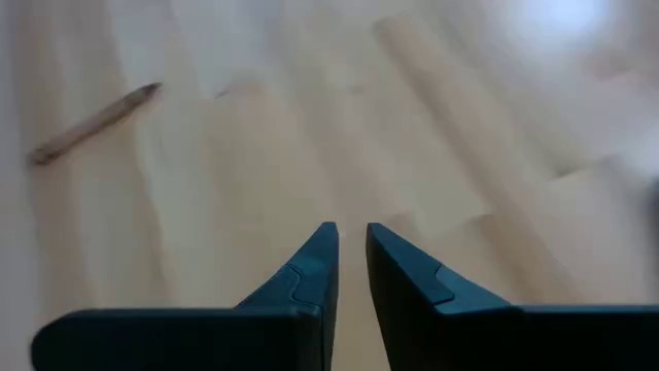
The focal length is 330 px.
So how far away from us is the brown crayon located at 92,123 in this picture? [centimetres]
22.4 cm

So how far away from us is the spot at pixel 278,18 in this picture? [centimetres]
24.8 cm

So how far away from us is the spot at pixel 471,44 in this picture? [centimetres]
22.8 cm

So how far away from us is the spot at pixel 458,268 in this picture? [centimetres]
17.6 cm

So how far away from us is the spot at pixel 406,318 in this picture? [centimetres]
7.3 cm

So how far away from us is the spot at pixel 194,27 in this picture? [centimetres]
25.1 cm

